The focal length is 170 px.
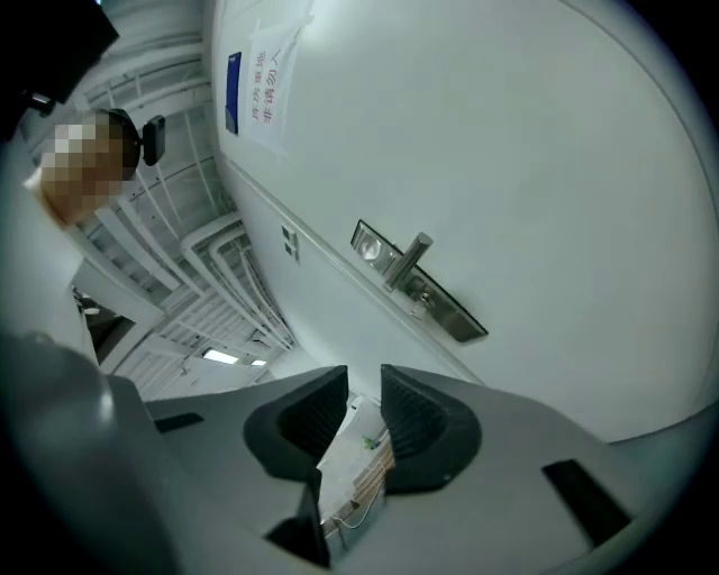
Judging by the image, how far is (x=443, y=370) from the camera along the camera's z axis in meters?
0.510

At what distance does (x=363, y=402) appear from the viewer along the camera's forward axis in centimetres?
254.5

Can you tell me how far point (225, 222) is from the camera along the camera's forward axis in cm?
117.5

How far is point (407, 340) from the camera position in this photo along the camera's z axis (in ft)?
1.830

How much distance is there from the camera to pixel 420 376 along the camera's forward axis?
83mm

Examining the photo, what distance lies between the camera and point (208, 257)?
49.66 inches

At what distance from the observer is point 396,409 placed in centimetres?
8.6

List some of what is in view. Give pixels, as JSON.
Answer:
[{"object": "blue label", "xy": [234, 92]}, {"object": "slim lever", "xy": [412, 257]}, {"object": "paper sheet", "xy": [271, 84]}, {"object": "lock plate", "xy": [417, 293]}]
